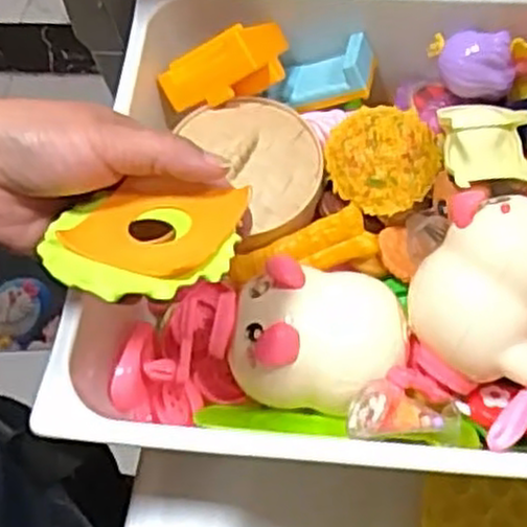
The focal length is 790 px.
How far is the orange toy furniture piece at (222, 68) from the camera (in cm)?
49.4
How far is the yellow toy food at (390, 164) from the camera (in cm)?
48.1
